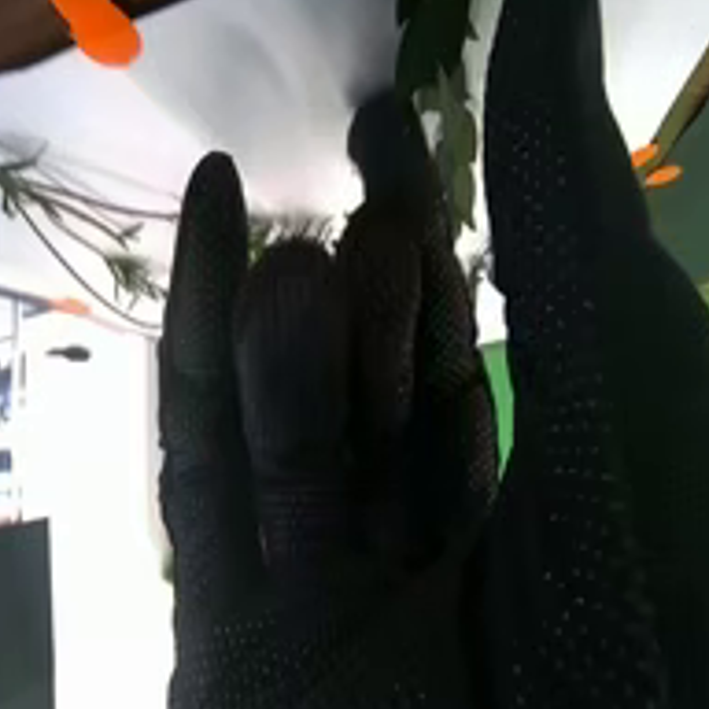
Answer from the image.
Am I right that the thin sprig at 90,227 is closer to the camera than the surface at 12,57, or not? Write 1 for yes and 0 for no.
Answer:
0
Am I right that the surface at 326,64 is closer to the camera than the surface at 116,385, or not? Write 1 for yes and 0 for no.
Answer:
1
How far away does the surface at 60,511 sit from the point where this was shot? Answer in meters. Tell me briefly.
Answer:
Looks like 2.70 m.
